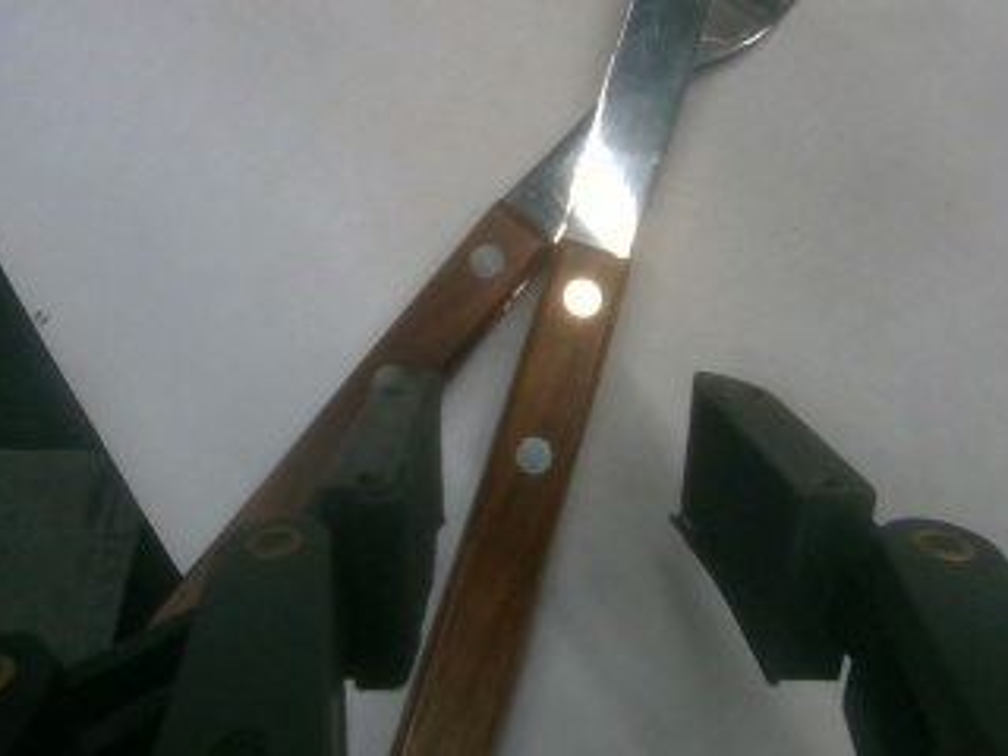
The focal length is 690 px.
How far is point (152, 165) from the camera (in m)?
0.136
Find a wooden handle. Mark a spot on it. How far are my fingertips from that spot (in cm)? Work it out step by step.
Where the fingertips would meet: at (556, 430), depth: about 11.2 cm
Wooden handle: at (474, 647), depth: about 11.3 cm
Ahead = object depth - fingertip depth = 11.3 - 11.2 = 0.1 cm
Right of the fingertips: about -1.4 cm
Down from the fingertips: about 3.6 cm
Straight-line distance = sqrt(ahead^2 + right^2 + down^2) = sqrt(0.1^2 + (-1.4)^2 + 3.6^2) = 3.9 cm
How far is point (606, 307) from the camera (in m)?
0.117
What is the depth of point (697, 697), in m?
0.120
